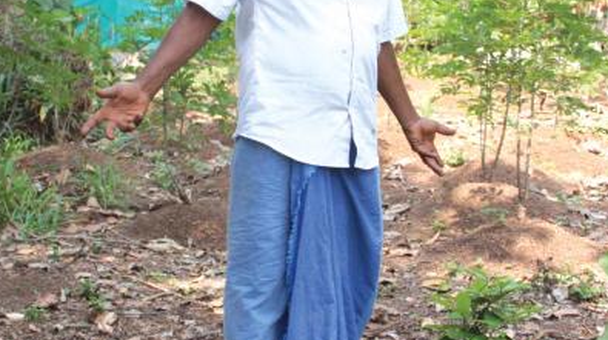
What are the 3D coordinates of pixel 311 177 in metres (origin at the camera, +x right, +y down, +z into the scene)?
(0.02, 0.02, 3.25)

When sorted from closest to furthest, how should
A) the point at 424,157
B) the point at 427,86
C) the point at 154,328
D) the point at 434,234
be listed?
1. the point at 424,157
2. the point at 154,328
3. the point at 434,234
4. the point at 427,86

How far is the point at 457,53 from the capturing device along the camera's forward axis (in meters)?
6.67

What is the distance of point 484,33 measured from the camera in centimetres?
654

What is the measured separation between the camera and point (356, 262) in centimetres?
345

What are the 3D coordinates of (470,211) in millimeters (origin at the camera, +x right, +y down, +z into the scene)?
(953, 238, 6752)

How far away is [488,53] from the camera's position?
22.0 ft

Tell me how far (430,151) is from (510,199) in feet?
10.4

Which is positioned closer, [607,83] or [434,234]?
[434,234]

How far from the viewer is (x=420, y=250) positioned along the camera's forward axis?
6.30 metres

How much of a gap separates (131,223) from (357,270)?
9.82 ft

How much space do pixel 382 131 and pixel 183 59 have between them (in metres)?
6.27

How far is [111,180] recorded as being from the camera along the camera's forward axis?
6.70m

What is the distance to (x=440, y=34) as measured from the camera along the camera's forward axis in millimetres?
7072

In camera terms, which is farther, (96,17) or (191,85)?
(96,17)

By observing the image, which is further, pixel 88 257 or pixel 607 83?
pixel 607 83

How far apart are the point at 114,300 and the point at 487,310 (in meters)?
1.98

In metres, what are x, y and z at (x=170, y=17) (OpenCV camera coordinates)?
(-0.81, -0.92, 7.12)

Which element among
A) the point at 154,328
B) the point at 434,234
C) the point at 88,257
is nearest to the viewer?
the point at 154,328

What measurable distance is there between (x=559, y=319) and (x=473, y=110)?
2.15 metres

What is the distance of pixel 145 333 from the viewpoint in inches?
180

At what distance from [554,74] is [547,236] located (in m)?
1.13

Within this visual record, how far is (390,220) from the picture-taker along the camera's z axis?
7015 millimetres
